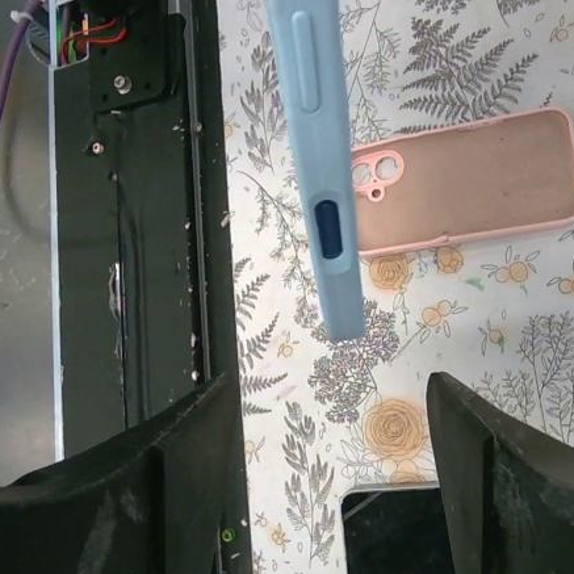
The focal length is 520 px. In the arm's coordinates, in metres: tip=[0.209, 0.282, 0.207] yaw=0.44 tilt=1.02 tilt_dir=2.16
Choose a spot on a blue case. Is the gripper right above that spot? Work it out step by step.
Blue case: pixel (305, 25)
Spot straight below the gripper: (406, 389)
Gap right in the image ≈ 0.016 m (measured in the arm's xy plane; from this camera angle, the point appears left of the landing spot)
Gap up in the image ≈ 0.060 m
Image right, in the arm's axes = (cos(yaw), sin(yaw)) = (cos(0.44), sin(0.44)) = (0.905, 0.426)
Image up, in the arm's axes = (-sin(yaw), cos(yaw)) = (-0.426, 0.905)
Move = gap right × image right + gap up × image up = 0.016 × (0.905, 0.426) + 0.060 × (-0.426, 0.905) = (-0.011, 0.061) m
New position = tip + move = (0.209, 0.282) + (-0.011, 0.061) = (0.198, 0.343) m
Distance to move = √((-0.011)² + 0.061²) = 0.062 m
Lined up (within 0.02 m)? 0.062 ≥ 0.02, so no
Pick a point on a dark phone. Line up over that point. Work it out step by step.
Dark phone: pixel (398, 551)
Spot straight below the gripper: (406, 389)
Gap right in the image ≈ -0.007 m
Gap up in the image ≈ -0.100 m
Image right, in the arm's axes = (cos(yaw), sin(yaw)) = (cos(0.44), sin(0.44)) = (0.905, 0.426)
Image up, in the arm's axes = (-sin(yaw), cos(yaw)) = (-0.426, 0.905)
Move = gap right × image right + gap up × image up = -0.007 × (0.905, 0.426) + (-0.100) × (-0.426, 0.905) = (0.036, -0.093) m
New position = tip + move = (0.209, 0.282) + (0.036, -0.093) = (0.245, 0.189) m
Distance to move = √(0.036² + (-0.093)²) = 0.100 m
Lined up already (within 0.02 m)? 0.100 ≥ 0.02, so no
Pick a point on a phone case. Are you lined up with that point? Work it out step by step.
Phone case: pixel (503, 176)
Spot straight below the gripper: (406, 389)
Gap right in the image ≈ 0.068 m
Gap up in the image ≈ 0.134 m
Image right, in the arm's axes = (cos(yaw), sin(yaw)) = (cos(0.44), sin(0.44)) = (0.905, 0.426)
Image up, in the arm's axes = (-sin(yaw), cos(yaw)) = (-0.426, 0.905)
Move = gap right × image right + gap up × image up = 0.068 × (0.905, 0.426) + 0.134 × (-0.426, 0.905) = (0.004, 0.150) m
New position = tip + move = (0.209, 0.282) + (0.004, 0.150) = (0.213, 0.432) m
Distance to move = √(0.004² + 0.150²) = 0.150 m
Lined up (within 0.02 m)? 0.150 ≥ 0.02, so no
